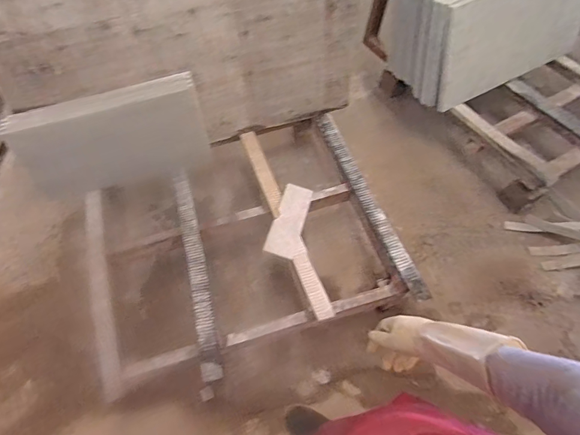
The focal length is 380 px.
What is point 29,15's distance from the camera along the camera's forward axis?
3.249 ft

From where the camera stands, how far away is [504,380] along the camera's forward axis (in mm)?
437

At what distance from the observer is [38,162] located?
1.20 m

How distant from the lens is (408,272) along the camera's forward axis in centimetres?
122.4

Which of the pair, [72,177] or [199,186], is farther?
[199,186]

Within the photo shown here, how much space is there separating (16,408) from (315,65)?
1514 millimetres

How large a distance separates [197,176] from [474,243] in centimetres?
109.1

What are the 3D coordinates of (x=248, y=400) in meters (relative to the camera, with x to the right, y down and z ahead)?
(-0.134, 0.576, 1.195)

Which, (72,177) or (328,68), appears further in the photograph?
(328,68)

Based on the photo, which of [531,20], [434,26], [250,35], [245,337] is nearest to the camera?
[245,337]

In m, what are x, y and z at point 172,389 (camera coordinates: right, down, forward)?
(-0.367, 0.534, 1.160)

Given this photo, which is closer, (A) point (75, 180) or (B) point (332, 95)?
(A) point (75, 180)

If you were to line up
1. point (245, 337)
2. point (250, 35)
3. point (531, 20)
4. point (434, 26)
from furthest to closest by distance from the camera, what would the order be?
point (531, 20) → point (434, 26) → point (250, 35) → point (245, 337)

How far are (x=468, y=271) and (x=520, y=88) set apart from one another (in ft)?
2.85

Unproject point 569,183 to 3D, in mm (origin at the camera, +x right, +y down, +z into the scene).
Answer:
(1170, -145, 1689)

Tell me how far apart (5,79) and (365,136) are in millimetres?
1421

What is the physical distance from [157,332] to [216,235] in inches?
15.68

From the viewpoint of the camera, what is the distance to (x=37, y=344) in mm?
1234

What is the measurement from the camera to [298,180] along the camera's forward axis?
1.72 meters

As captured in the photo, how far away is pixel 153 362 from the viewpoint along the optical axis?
1.08m

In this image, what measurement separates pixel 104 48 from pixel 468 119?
1.35 meters

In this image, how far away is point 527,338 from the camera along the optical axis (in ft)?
4.28

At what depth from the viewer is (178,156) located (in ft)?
4.69
